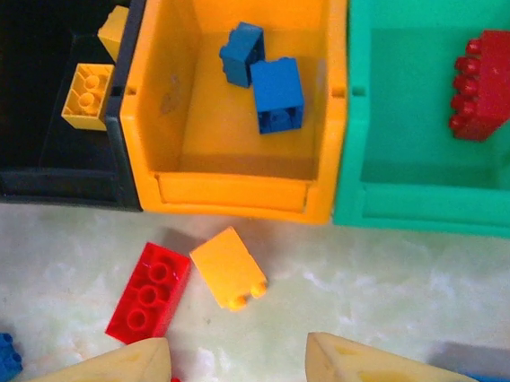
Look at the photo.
The orange bin located at (237, 192) remains still. In the picture, must the yellow lego located at (228, 266) travel down or up to get to it?
up
As the image shows it, is the red lego located at (149, 292) left or right of the red brick located at (479, 84)?
left
Relative to the photo, should the red brick located at (479, 84) be pushed down or up so it arrives at the orange bin located at (237, 192)?
down
In terms of the image's left and right, which way does the red brick located at (479, 84) go to reach the yellow lego located at (228, 266)?
left
Where is the red lego located at (149, 292) vertically in the frame compared to the red brick located at (479, 84), up or down?
down
Relative position in the image: is the green bin located at (408, 205) right or left of the yellow lego located at (228, 266)?
right
